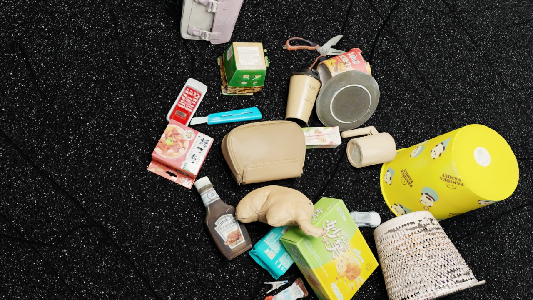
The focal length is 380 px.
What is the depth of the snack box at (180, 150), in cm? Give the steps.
Edges: (190, 127), (167, 178)
Physical span parallel to the image plane ≈ 13.3 cm
Span in pixels = √((190 − 167)² + (178 − 127)²) = 56 px
Distance from the camera = focal length × physical span / span in pixels = 380 × 13.3 / 56 = 90.2 cm
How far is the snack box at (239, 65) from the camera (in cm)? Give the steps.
Edges: (242, 42), (242, 95)
Physical span parallel to the image plane ≈ 13.8 cm
Span in pixels = 95 − 42 = 53 px
Distance from the camera = focal length × physical span / span in pixels = 380 × 13.8 / 53 = 98.9 cm
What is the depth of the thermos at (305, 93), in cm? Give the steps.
Edges: (309, 68), (292, 121)
Physical span parallel to the image plane ≈ 14.8 cm
Span in pixels = √((309 − 292)² + (121 − 68)²) = 56 px
Distance from the camera = focal length × physical span / span in pixels = 380 × 14.8 / 56 = 100.4 cm
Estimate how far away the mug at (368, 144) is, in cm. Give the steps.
Edges: (346, 150), (394, 140)
Physical span parallel to the image plane ≈ 13.6 cm
Span in pixels = √((394 − 346)² + (150 − 140)²) = 49 px
Distance from the camera = focal length × physical span / span in pixels = 380 × 13.6 / 49 = 105.5 cm
